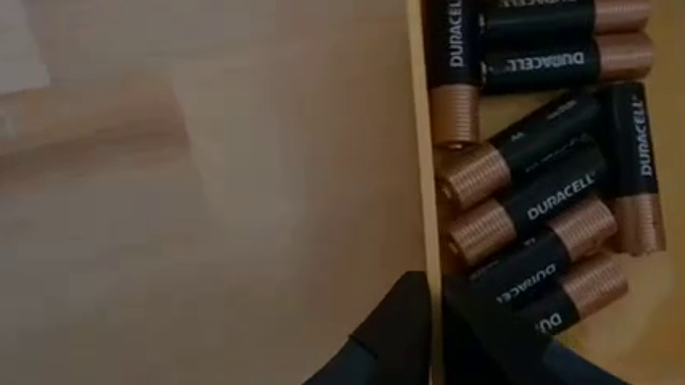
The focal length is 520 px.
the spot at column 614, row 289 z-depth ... 14 cm
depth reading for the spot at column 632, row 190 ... 14 cm
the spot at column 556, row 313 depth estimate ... 13 cm
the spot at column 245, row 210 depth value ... 14 cm
